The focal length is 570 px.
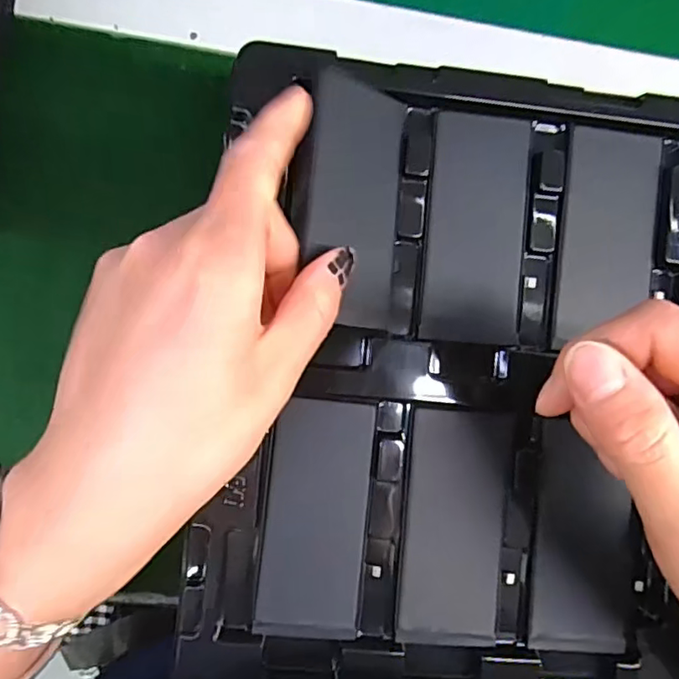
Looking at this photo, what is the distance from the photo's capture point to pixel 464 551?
0.25 m

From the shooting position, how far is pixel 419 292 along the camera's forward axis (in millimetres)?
249

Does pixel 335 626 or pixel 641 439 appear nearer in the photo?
pixel 641 439

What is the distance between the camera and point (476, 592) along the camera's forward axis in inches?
9.75

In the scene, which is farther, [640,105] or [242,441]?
[640,105]

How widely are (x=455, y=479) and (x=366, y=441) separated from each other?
0.04 meters

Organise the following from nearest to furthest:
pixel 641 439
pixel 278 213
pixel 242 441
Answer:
1. pixel 641 439
2. pixel 242 441
3. pixel 278 213

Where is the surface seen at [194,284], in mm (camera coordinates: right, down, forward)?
(-42, -16, 166)

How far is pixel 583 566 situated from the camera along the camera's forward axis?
0.818ft

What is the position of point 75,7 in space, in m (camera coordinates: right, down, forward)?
(-0.139, -0.174, 0.301)

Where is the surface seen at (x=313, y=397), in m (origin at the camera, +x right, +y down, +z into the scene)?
(-0.011, 0.025, 0.244)

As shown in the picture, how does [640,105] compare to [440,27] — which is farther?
[440,27]

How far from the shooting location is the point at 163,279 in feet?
0.55

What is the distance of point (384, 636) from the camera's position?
24.5 cm

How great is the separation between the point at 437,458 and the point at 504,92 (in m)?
0.16

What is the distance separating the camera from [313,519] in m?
0.24

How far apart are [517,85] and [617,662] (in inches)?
9.99

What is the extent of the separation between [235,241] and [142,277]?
0.03 meters

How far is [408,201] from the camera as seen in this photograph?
0.25 metres

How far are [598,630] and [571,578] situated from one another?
2.6 centimetres

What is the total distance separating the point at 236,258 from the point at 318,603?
156 millimetres

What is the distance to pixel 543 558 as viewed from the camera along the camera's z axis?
250 mm

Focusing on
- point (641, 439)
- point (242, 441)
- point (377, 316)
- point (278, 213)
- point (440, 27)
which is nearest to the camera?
point (641, 439)
